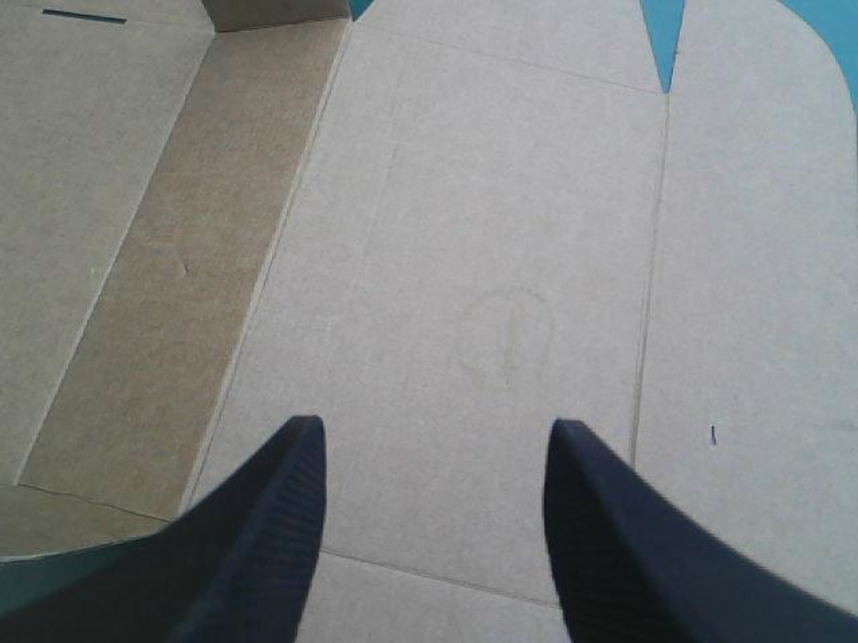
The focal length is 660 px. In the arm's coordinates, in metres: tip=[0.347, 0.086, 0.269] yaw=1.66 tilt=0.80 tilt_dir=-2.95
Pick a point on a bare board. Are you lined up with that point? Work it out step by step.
Bare board: pixel (511, 268)
Going straight down, the gripper lands at: (469, 542)
Gap right in the image ≈ 0.022 m
Gap up in the image ≈ 0.131 m
Image right, in the arm's axes = (cos(yaw), sin(yaw)) = (cos(1.66), sin(1.66)) = (-0.089, 0.996)
Image up, in the arm's axes = (-sin(yaw), cos(yaw)) = (-0.996, -0.089)
Move = gap right × image right + gap up × image up = 0.022 × (-0.089, 0.996) + 0.131 × (-0.996, -0.089) = (-0.132, 0.010) m
Goal = tip + move = (0.347, 0.086) + (-0.132, 0.010) = (0.215, 0.096) m
Distance to move = √((-0.132)² + 0.010²) = 0.132 m
Lined up (within 0.02 m)? 0.132 ≥ 0.02, so no
